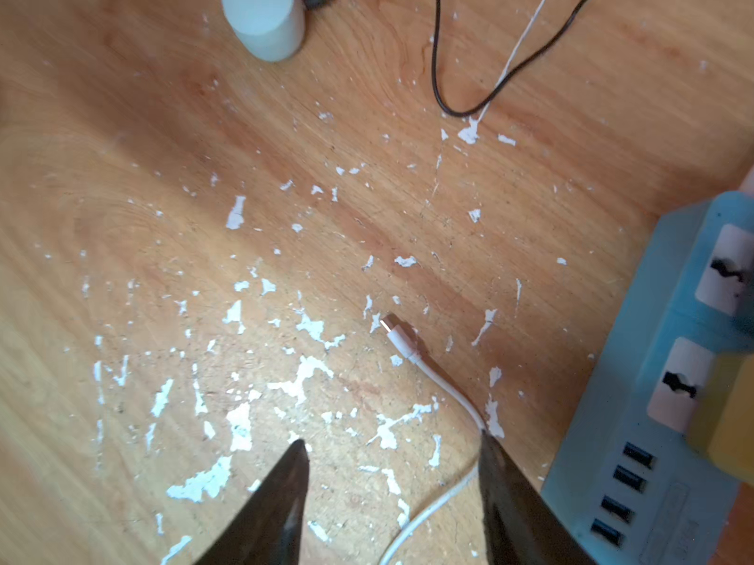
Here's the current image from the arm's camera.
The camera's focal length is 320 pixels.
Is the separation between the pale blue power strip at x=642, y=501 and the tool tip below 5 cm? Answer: no
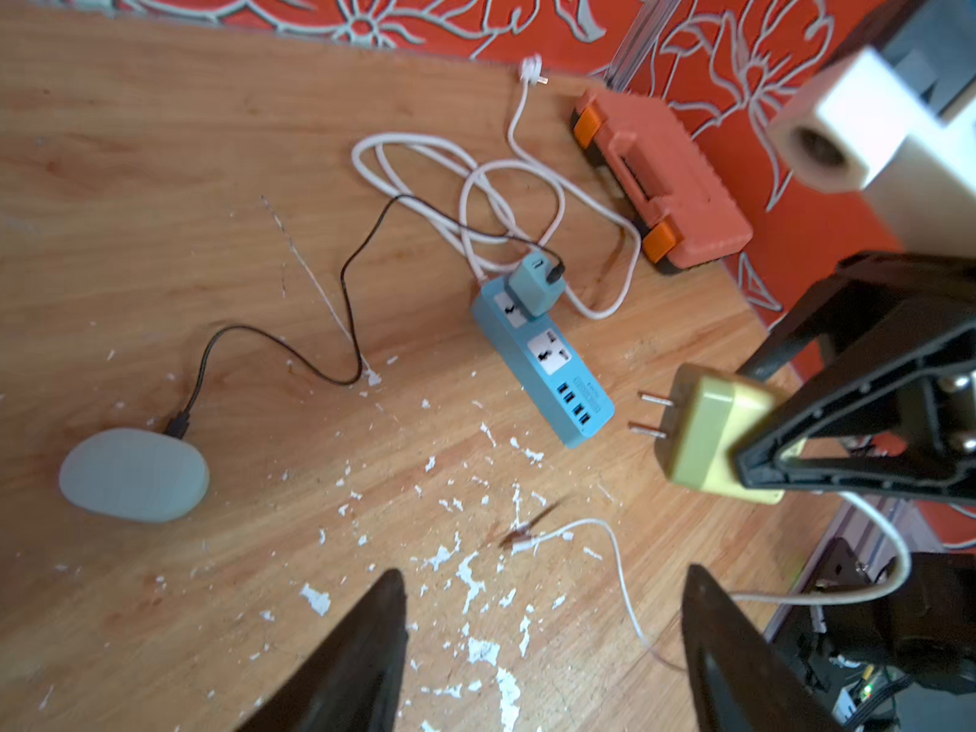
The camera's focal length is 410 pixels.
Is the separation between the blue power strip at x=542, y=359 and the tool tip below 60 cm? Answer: yes
